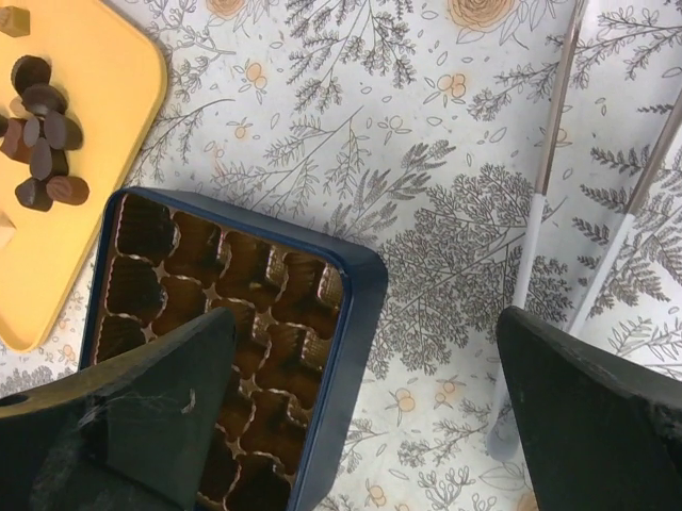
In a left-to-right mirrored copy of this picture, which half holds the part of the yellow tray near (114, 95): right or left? Right
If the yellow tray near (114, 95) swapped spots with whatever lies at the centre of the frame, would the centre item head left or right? Left
